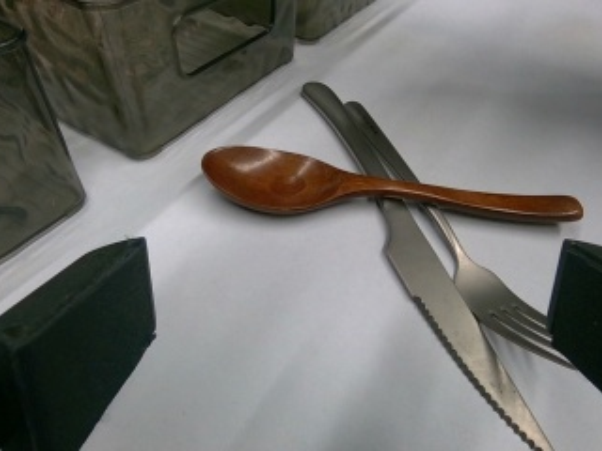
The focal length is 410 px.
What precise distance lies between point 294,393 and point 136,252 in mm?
88

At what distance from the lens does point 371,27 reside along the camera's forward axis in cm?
34.5

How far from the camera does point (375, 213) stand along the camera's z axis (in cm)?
20.2

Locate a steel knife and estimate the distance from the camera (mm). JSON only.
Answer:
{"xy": [424, 273], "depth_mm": 174}

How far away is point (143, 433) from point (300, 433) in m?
0.050

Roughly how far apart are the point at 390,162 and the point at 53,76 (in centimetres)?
17.6

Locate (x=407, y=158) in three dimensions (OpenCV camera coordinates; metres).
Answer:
(0.061, -0.038, 0.232)

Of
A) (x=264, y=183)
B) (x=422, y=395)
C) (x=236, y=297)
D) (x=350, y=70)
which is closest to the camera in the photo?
(x=422, y=395)

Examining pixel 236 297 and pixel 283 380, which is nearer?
pixel 283 380

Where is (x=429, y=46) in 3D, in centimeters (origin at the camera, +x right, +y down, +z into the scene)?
(10.6, -14.8, 33.1)

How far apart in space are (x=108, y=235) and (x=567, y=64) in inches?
14.29

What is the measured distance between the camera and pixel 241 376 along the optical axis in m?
0.145

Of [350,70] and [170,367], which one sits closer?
[170,367]

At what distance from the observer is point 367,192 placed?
0.640 ft

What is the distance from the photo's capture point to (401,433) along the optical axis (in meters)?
0.135

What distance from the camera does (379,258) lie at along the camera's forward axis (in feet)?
0.602

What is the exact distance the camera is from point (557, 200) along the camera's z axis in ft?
0.639

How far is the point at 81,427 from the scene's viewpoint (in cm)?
6.4
